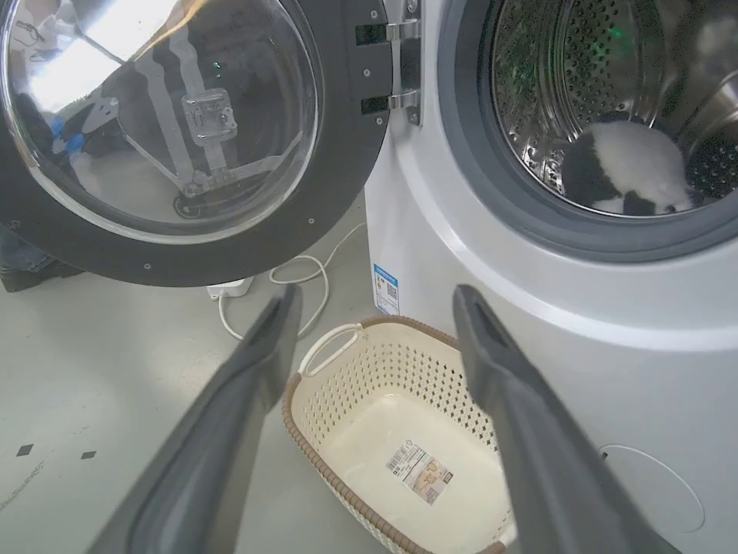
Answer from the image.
Operator: is there a door here
Robot: yes
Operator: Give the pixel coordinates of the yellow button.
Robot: not in this picture
Operator: Which is nearer to us in this shot, pixel (406, 124) or pixel (124, 47)?
Robot: pixel (124, 47)
